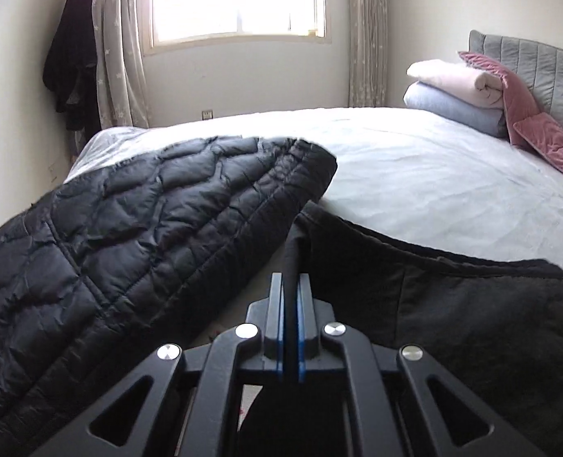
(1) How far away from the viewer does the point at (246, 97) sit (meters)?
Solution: 1.674 m from the camera.
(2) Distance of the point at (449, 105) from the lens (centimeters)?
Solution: Maybe 91.7 cm.
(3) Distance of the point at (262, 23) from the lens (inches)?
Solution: The point at (262, 23) sits about 56.1 in away.
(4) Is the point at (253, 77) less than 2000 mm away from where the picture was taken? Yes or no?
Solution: yes
